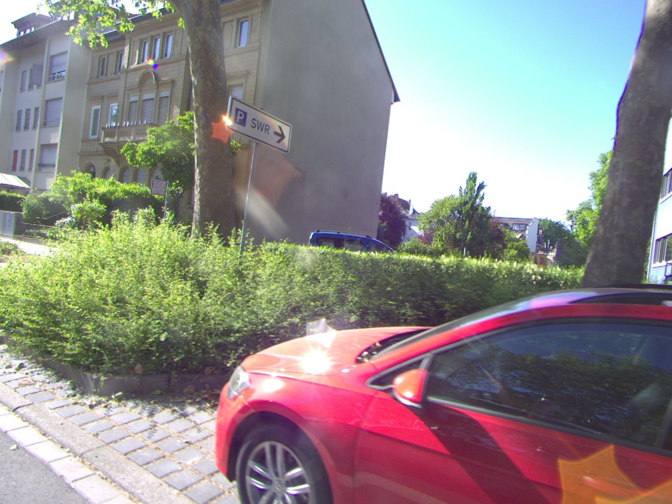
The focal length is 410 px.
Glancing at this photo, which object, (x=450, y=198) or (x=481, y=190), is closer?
(x=481, y=190)

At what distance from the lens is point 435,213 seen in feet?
139

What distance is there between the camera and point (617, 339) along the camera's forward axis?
4.89ft

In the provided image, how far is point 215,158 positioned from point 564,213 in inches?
1883

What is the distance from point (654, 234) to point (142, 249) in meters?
6.34

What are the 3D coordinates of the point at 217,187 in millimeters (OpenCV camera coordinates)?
(-1973, -1039, 7073)

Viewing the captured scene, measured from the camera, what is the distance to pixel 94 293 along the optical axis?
5049mm

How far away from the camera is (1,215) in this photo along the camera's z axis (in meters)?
21.5

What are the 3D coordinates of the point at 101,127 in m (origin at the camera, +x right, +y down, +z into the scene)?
(-14.07, -7.17, 25.76)

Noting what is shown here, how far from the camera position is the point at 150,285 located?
193 inches

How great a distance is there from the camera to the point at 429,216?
43.6 m

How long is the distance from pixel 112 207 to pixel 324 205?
413 inches

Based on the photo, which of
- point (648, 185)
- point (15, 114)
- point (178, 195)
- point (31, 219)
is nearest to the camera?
point (648, 185)

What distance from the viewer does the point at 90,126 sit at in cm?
2652

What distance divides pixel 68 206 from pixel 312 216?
1208 cm

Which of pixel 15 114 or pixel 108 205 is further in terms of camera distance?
pixel 15 114

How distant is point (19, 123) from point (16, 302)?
114ft

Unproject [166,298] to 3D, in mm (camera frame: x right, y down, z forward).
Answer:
(-1828, 485, 4564)

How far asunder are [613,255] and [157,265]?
5054 millimetres

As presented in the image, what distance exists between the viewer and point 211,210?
7046mm

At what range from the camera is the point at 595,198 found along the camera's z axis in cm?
4300

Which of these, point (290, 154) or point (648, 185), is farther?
point (290, 154)

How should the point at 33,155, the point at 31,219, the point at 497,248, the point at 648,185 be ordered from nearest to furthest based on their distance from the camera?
1. the point at 648,185
2. the point at 31,219
3. the point at 33,155
4. the point at 497,248
